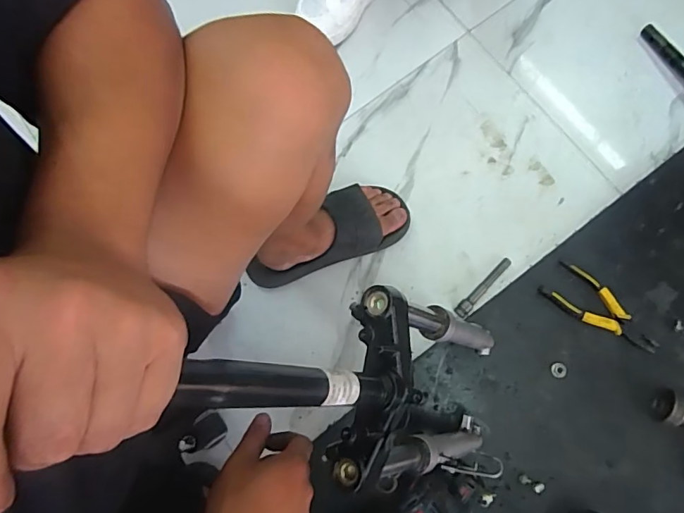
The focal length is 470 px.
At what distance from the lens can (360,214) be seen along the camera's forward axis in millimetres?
787

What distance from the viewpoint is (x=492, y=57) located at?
89.9 cm

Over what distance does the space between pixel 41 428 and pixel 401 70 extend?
87.5cm

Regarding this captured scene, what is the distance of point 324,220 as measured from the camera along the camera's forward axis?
763 millimetres

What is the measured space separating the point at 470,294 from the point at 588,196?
281 mm

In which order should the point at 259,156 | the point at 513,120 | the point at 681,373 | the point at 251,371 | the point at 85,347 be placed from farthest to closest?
the point at 513,120, the point at 681,373, the point at 259,156, the point at 251,371, the point at 85,347

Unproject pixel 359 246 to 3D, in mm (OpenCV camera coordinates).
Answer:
(31, -17, 798)

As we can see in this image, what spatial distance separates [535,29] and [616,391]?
0.685 m

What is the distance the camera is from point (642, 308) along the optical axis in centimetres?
75.3

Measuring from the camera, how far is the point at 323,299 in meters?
0.836

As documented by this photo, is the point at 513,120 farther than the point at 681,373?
Yes

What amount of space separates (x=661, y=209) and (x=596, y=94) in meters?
0.247

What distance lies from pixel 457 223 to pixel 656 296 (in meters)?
0.355

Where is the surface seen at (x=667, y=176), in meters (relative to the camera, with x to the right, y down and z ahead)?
(0.582, -0.143, 0.800)

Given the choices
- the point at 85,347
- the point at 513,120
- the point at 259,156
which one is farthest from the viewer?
the point at 513,120

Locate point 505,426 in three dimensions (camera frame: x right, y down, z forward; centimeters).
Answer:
(26.6, 27.6, 74.9)

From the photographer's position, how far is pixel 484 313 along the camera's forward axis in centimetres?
78.6

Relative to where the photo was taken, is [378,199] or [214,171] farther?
[378,199]

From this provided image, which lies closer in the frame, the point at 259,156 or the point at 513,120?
the point at 259,156

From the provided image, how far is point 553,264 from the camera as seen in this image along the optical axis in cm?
78.5

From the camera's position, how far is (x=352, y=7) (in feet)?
2.932

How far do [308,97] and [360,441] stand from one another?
298 mm

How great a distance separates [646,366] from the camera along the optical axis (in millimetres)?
735
